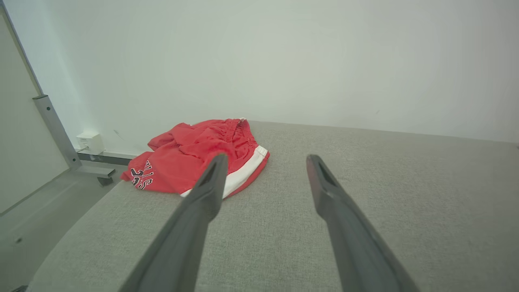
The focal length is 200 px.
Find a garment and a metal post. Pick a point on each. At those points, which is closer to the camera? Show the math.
Garment: pixel (194, 155), depth ≈ 33.7 cm
Metal post: pixel (54, 129), depth ≈ 69.0 cm
Compare the depths: 33.7 < 69.0
Answer: garment
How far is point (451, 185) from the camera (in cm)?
29.0
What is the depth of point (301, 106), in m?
0.662
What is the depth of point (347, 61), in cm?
57.8
